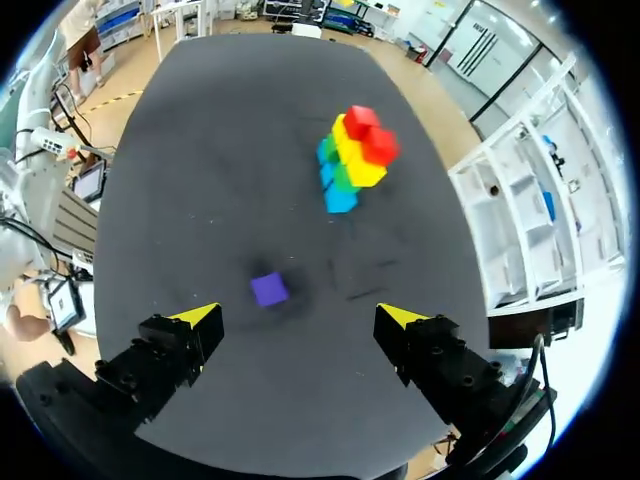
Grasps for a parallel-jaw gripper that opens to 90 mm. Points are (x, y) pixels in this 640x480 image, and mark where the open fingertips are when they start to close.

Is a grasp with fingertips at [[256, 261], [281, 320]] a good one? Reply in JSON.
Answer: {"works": true}

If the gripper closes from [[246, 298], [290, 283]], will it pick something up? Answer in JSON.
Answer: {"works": true}

